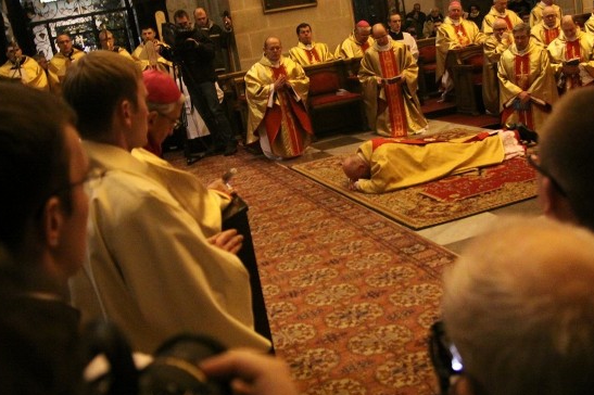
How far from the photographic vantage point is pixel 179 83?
35.3 ft

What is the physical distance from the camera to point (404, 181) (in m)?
6.95

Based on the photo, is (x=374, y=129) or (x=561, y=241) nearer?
(x=561, y=241)

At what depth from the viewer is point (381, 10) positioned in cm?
1620

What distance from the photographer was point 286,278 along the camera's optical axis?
5086 mm

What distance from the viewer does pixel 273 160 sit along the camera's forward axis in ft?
32.7

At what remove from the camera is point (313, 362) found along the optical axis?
374 centimetres

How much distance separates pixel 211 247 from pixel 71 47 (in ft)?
32.4

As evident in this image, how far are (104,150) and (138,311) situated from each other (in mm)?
461

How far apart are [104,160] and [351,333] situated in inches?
85.5

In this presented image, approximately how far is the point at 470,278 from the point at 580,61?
8420mm

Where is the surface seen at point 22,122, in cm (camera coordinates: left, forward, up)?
(44, 127, 12)

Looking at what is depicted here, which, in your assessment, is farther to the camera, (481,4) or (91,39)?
(481,4)

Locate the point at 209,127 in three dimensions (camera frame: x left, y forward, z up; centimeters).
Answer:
(121, 1073, 97)

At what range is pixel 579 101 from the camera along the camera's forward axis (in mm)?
1376

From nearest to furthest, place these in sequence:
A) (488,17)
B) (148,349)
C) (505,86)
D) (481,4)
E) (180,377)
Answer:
(180,377), (148,349), (505,86), (488,17), (481,4)

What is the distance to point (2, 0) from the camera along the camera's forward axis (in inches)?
533

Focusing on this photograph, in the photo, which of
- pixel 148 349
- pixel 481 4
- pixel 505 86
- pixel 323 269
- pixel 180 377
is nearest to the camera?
pixel 180 377

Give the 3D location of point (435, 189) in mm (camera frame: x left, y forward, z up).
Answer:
(-1234, 6702, 73)

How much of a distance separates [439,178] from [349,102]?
4.10 m

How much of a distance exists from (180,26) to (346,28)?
3.06m

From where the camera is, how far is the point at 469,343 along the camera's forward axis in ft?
2.83
